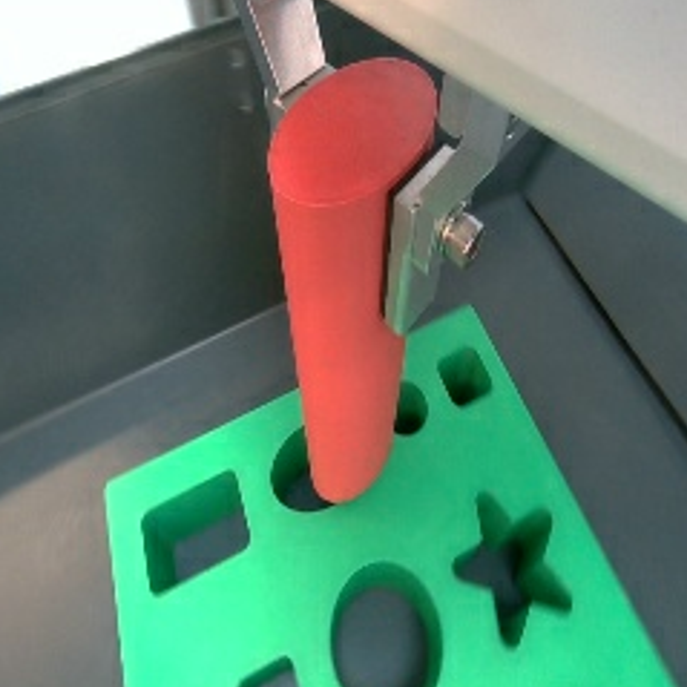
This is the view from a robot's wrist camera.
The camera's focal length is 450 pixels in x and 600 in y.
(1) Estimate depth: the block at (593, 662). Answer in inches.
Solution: The depth of the block at (593, 662) is 8.1 in.
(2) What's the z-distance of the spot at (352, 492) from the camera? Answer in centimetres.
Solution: The range from the camera to the spot at (352, 492) is 21.6 cm.
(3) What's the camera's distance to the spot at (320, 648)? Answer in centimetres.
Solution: The z-distance from the camera to the spot at (320, 648) is 20.9 cm.
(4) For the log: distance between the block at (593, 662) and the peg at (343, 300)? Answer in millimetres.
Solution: From the block at (593, 662) to the peg at (343, 300) it is 184 mm.
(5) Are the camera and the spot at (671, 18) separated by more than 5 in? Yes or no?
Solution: no
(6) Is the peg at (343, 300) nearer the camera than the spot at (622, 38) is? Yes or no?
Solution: no
